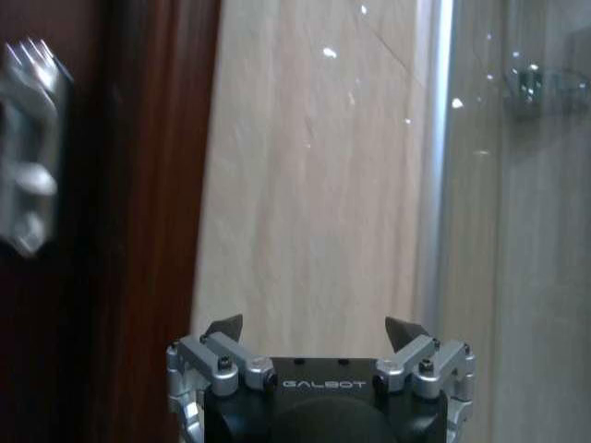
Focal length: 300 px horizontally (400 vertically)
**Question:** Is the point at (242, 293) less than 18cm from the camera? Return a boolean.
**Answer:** false

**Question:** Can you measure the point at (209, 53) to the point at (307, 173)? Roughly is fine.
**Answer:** 17cm

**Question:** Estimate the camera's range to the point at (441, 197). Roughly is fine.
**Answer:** 65cm

